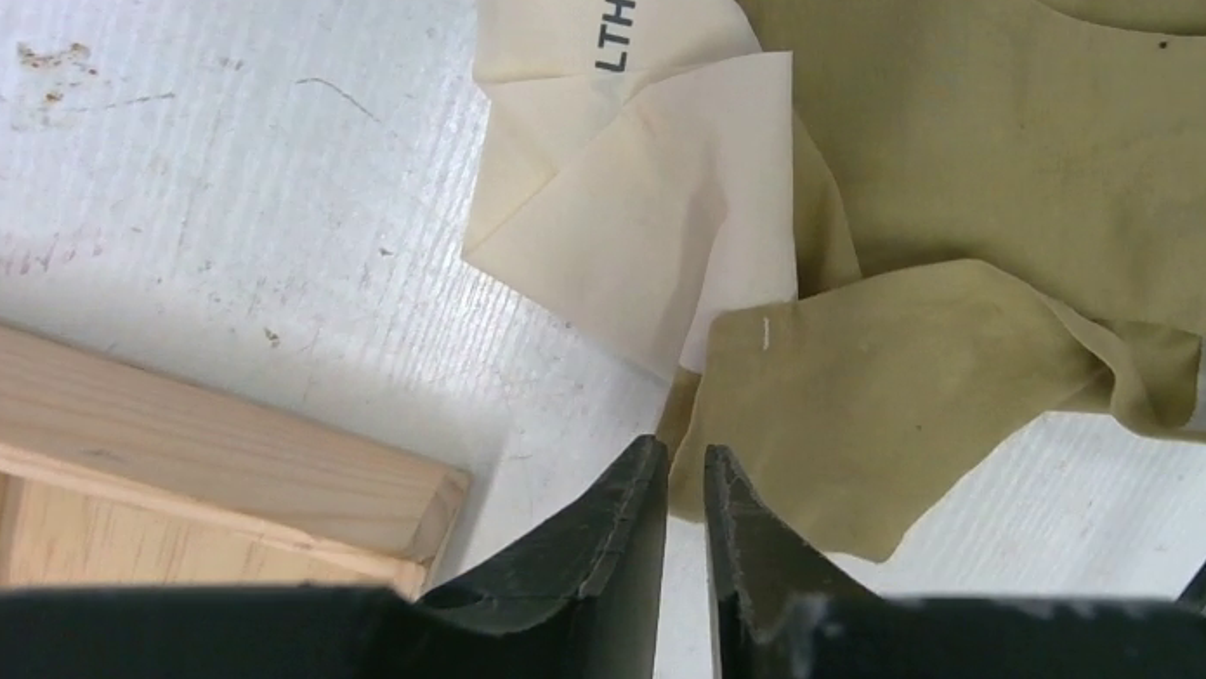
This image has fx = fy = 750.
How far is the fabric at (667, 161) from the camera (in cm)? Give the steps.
True span ≈ 7.6 cm
Opposite edges: (481, 161), (790, 161)
Span in the image = 790 − 481 = 309 px
Distance = focal length × true span ÷ span in the image = 750 × 7.6 ÷ 309 = 18.4 cm
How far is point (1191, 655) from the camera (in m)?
0.031
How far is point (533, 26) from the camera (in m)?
0.173
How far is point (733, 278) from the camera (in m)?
0.173
